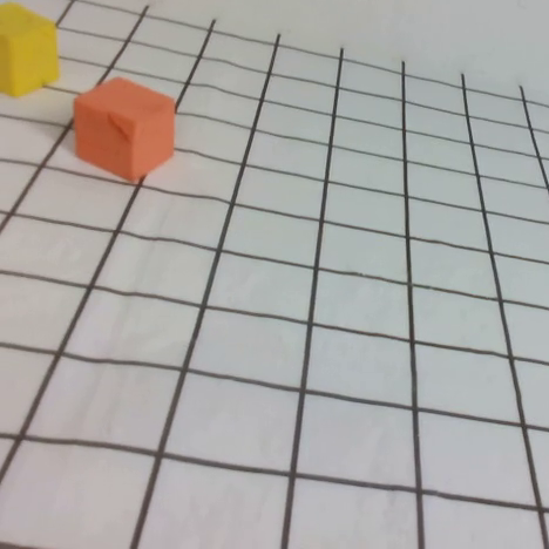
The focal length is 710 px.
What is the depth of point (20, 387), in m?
0.255
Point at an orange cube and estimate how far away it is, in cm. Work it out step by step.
Pixel: (123, 120)
Opposite edges: (124, 79), (124, 177)
Apparent size = 177 - 79 = 98 px
True size ≈ 5.0 cm
Depth = focal length * true size / apparent size = 710 * 5.0 / 98 = 36.2 cm
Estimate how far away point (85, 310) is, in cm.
28.6
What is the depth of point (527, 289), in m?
0.363
